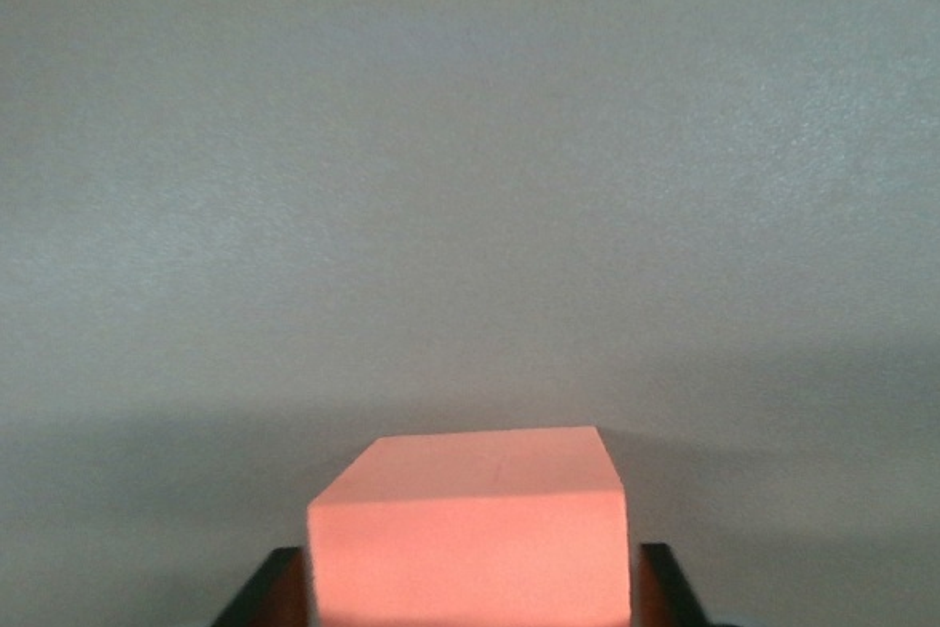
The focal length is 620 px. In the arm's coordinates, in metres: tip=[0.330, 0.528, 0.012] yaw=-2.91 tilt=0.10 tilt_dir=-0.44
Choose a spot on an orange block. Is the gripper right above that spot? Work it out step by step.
Orange block: pixel (464, 554)
Going straight down, the gripper lands at: (474, 557)
Error right in the picture ≈ 0.005 m
Error up in the picture ≈ 0.021 m
Picture right, in the arm's axes = (cos(yaw), sin(yaw)) = (cos(-2.91), sin(-2.91)) = (-0.973, -0.230)
Picture up, in the arm's axes = (-sin(yaw), cos(yaw)) = (0.230, -0.973)
Move = error right × picture right + error up × picture up = 0.005 × (-0.973, -0.230) + 0.021 × (0.230, -0.973) = (0.000, -0.022) m
New position = tip + move = (0.330, 0.528) + (0.000, -0.022) = (0.330, 0.506) m
Distance to move = √(0.000² + (-0.022)²) = 0.022 m
Lined up (within 0.02 m)? 0.022 ≥ 0.02, so no
